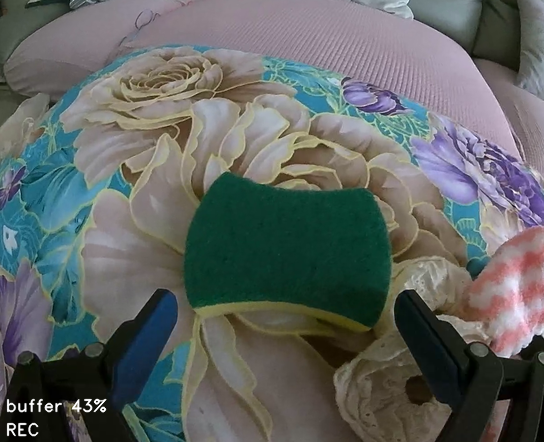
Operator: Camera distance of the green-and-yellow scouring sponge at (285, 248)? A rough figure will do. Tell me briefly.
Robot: 0.13m.
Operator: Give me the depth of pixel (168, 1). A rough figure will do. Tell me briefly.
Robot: Roughly 0.53m from the viewpoint.
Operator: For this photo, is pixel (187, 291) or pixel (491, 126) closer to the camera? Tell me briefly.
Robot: Looks like pixel (187, 291).
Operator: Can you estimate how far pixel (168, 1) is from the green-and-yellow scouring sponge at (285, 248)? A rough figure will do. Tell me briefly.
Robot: Somewhere around 0.79m.
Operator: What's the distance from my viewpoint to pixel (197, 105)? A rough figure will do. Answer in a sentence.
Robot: Its depth is about 0.22m.
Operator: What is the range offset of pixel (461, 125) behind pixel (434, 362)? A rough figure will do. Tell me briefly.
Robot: Approximately 0.19m.
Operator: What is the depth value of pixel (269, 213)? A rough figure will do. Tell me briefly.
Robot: 0.14m, roughly.
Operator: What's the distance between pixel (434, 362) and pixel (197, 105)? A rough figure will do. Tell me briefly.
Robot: Close to 0.25m.
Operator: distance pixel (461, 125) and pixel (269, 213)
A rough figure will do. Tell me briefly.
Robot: 0.29m or so.
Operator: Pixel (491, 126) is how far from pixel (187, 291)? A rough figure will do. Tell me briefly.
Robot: Close to 0.43m.
